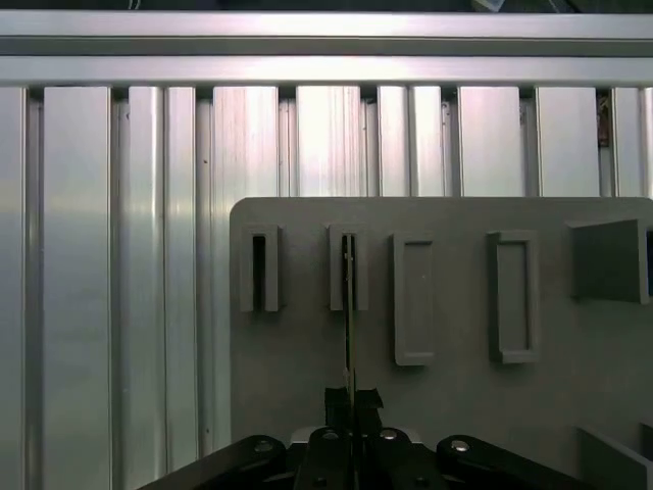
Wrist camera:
closer one (pixel x=435, y=320, the ram at x=349, y=306) - the ram at x=349, y=306
estimated 3D distance, the ribbed aluminium table at x=122, y=256 to the ram at x=349, y=306 - 4.4 in
farther from viewpoint pixel x=174, y=77 vs pixel x=401, y=461 - pixel x=174, y=77
the ribbed aluminium table at x=122, y=256 depth from viewpoint - 7.5 in
pixel x=579, y=251 distance from lens - 7.3 in
pixel x=401, y=461 → pixel x=579, y=251 length - 5.6 in
direct distance pixel x=614, y=379–pixel x=174, y=77 - 10.0 in
